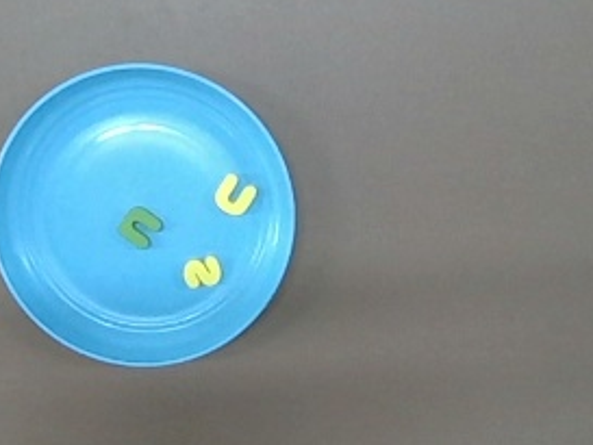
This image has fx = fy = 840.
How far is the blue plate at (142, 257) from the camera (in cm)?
54.8
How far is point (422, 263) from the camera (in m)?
0.571
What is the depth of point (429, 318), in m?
0.577
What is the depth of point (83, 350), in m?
0.557
